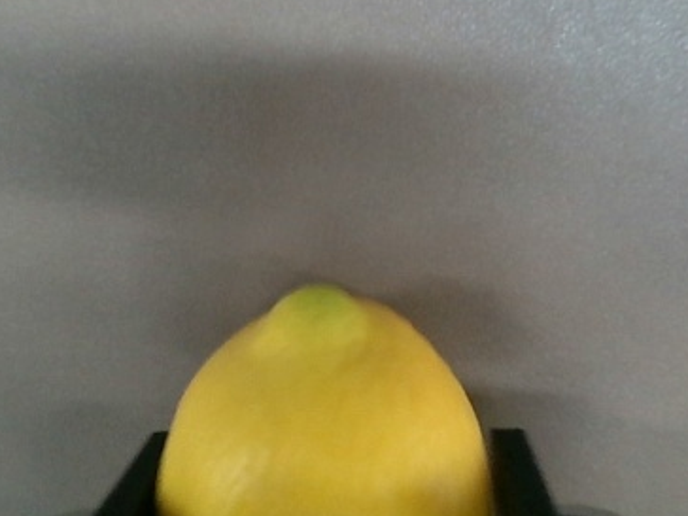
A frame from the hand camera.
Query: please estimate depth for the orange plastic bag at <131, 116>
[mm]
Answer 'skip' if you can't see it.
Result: skip
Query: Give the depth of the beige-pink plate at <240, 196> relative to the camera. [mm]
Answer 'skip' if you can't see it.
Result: skip
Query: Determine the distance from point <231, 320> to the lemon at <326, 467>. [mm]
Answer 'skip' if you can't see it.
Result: The distance separating point <231, 320> and the lemon at <326, 467> is roughly 60 mm.
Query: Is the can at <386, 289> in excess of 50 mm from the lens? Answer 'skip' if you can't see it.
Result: skip
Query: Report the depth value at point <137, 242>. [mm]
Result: From where the picture was taken, point <137, 242> is about 170 mm away.
